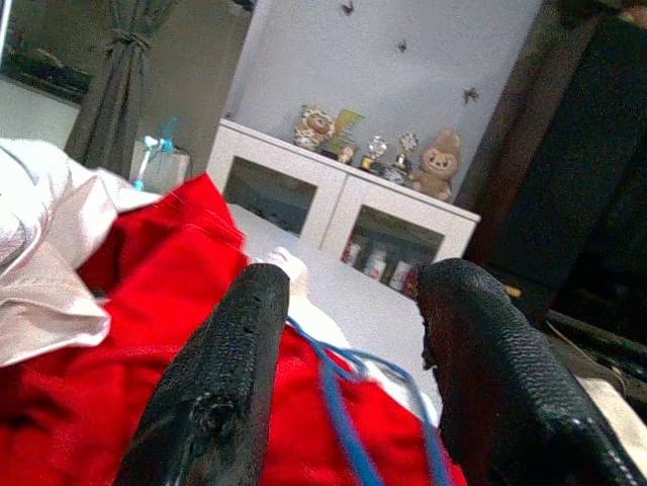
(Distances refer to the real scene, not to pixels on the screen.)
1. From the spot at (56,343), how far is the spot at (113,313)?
2.9 centimeters.
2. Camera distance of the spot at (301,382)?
19.0 centimeters.
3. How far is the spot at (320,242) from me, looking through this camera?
110.4 centimeters.
